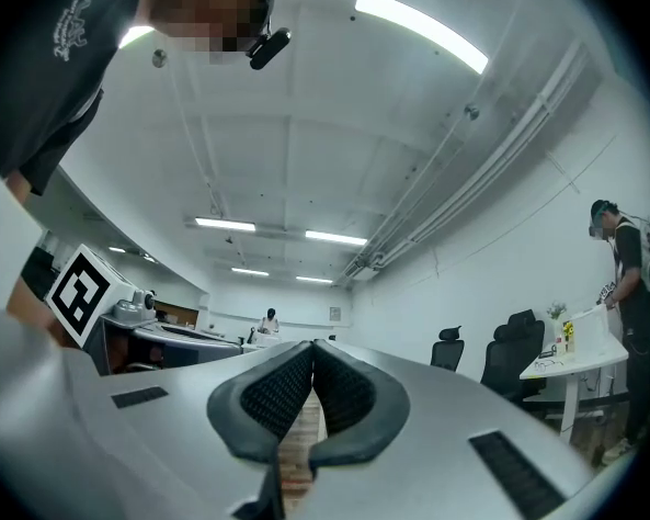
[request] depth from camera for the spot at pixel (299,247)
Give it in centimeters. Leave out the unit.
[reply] 465.4
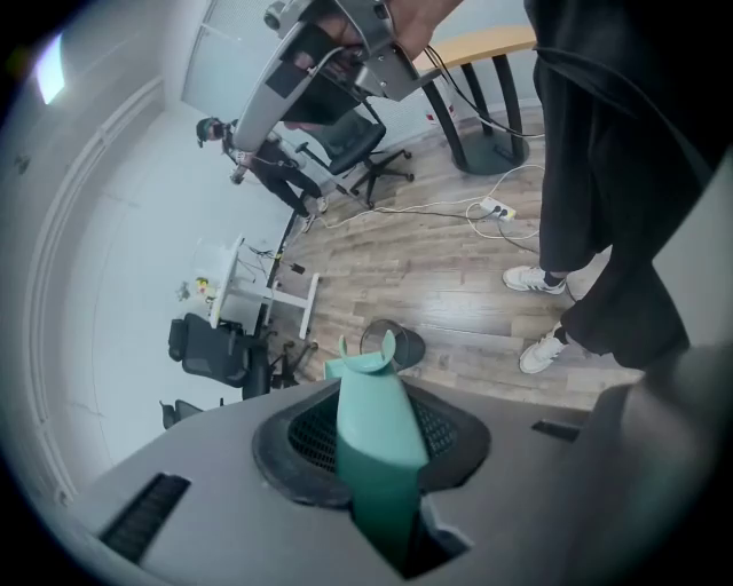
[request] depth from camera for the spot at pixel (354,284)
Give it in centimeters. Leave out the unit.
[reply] 127.1
